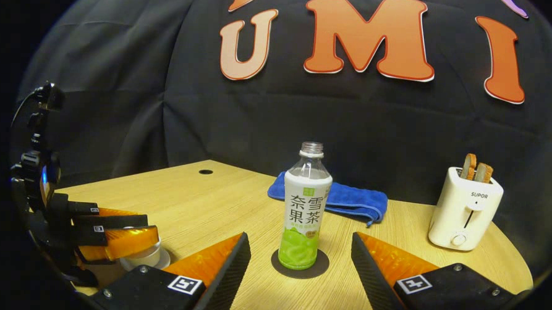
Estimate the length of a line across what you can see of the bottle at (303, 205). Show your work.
Real span ≈ 4.8 cm
Endpoints: (285, 205), (325, 207)
Apparent span = sqrt((325 - 285)^2 + (207 - 205)^2) = 40 px
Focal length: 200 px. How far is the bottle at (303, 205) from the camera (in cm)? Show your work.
Distance from the camera = focal length * real span / apparent span = 200 * 4.8 / 40 = 24.0 cm
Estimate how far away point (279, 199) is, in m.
0.490
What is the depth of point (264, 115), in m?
0.618
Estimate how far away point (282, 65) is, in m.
0.549
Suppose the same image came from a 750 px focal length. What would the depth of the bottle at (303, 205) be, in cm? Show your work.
Distance from the camera = focal length * real span / apparent span = 750 * 4.8 / 40 = 90.0 cm
